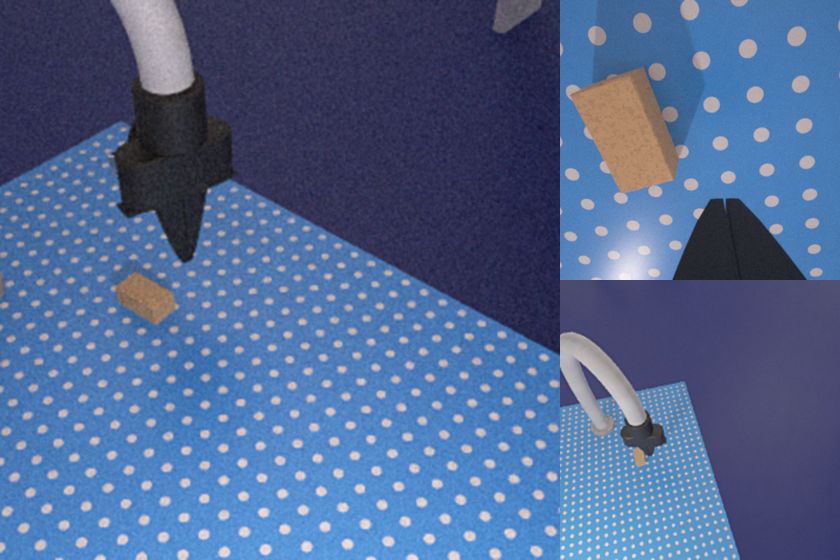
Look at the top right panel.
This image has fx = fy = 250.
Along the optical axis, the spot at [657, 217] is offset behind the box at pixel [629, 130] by 6 centimeters.
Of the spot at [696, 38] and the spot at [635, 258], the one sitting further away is the spot at [635, 258].
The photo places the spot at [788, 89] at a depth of 14 centimeters.
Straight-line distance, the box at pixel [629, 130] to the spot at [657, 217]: 8 centimeters.
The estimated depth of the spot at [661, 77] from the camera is 14 centimeters.
